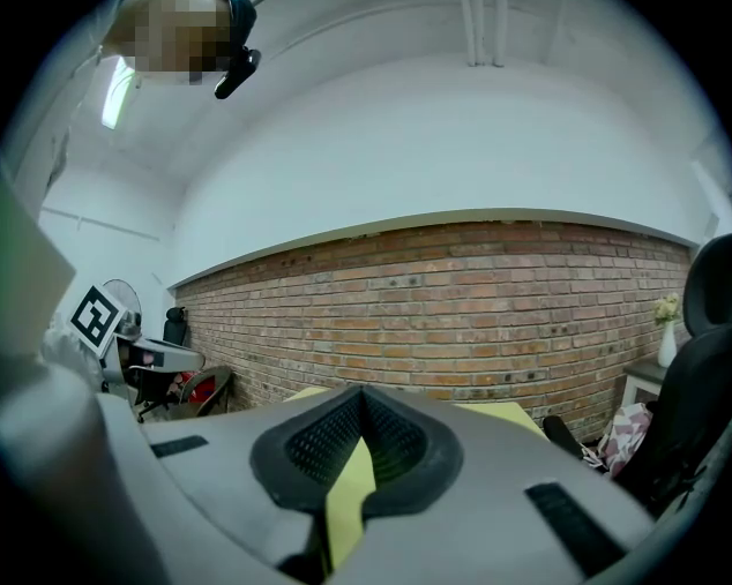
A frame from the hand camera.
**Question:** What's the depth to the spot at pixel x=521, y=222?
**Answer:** 584 millimeters

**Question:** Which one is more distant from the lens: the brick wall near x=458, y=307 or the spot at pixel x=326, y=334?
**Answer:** the spot at pixel x=326, y=334

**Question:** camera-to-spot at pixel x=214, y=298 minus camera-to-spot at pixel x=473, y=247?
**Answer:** 585 millimeters

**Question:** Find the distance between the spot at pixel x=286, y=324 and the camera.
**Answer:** 911 millimeters

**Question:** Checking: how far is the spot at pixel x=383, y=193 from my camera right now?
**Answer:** 654 millimeters

